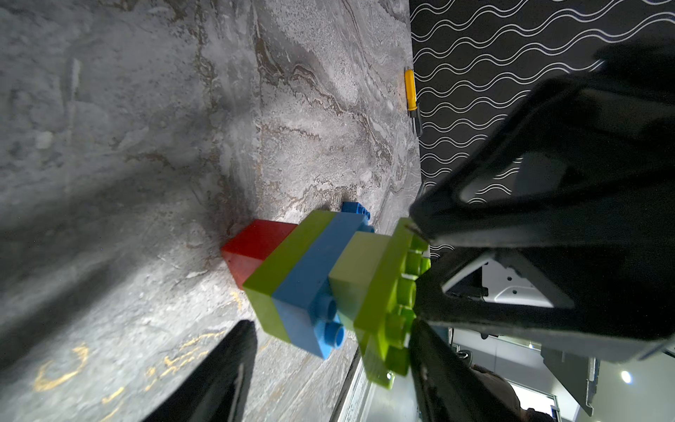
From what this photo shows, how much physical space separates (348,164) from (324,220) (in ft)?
0.511

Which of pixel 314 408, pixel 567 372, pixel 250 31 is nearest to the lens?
pixel 250 31

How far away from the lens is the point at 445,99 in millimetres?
596

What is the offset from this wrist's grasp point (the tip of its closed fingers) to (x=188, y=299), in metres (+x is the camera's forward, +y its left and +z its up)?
(0.032, 0.077, 0.000)

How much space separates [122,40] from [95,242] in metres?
0.080

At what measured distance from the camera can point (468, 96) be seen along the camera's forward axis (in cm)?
56.8

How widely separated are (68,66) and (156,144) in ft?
0.118

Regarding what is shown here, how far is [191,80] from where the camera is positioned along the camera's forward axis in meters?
0.125

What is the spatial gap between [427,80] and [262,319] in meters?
0.651

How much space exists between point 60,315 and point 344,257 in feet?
0.358

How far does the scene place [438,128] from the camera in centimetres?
63.4

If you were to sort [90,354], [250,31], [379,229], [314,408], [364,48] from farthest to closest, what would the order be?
[379,229]
[364,48]
[314,408]
[250,31]
[90,354]

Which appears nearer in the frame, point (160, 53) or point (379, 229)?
point (160, 53)

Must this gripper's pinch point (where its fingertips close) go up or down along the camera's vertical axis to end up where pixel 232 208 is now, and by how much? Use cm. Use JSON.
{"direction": "up", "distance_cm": 4.5}

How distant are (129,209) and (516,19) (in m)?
0.681

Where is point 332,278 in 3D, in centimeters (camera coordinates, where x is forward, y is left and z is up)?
(10.2, 0.0, -3.2)

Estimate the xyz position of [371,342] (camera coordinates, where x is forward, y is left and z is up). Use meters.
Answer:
(0.080, -0.013, -0.045)

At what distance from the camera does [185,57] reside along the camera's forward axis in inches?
4.79

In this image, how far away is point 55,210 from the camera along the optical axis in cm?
8.5

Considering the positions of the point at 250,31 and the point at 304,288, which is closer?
the point at 304,288

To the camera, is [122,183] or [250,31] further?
[250,31]

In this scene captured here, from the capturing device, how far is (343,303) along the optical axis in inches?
4.13

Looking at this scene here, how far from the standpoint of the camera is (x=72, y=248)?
8.9 centimetres

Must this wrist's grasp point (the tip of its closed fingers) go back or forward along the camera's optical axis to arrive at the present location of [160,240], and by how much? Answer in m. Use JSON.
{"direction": "forward", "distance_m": 0.019}

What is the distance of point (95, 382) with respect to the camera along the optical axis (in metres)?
0.096

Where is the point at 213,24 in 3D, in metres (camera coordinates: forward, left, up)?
(0.134, 0.068, 0.093)

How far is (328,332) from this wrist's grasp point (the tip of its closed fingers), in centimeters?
0.9
